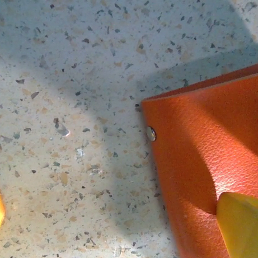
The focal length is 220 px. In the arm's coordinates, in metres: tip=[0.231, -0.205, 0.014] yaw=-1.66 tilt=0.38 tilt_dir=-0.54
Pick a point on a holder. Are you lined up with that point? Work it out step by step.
Holder: pixel (216, 152)
Where the gripper would land: (104, 196)
Error right in the picture ~ 0.043 m
Error up in the picture ~ 0.024 m
Picture right, in the arm's axes = (cos(yaw), sin(yaw)) = (cos(-1.66), sin(-1.66)) = (-0.089, -0.996)
Picture up, in the arm's axes = (-sin(yaw), cos(yaw)) = (0.996, -0.089)
Move = error right * picture right + error up * picture up = 0.043 * (-0.089, -0.996) + 0.024 * (0.996, -0.089) = (0.020, -0.045) m
New position = tip + move = (0.231, -0.205) + (0.020, -0.045) = (0.251, -0.250) m
Distance to move = sqrt(0.020**2 + (-0.045)**2) = 0.049 m
Lined up (within 0.02 m)? 0.049 >= 0.02, so no
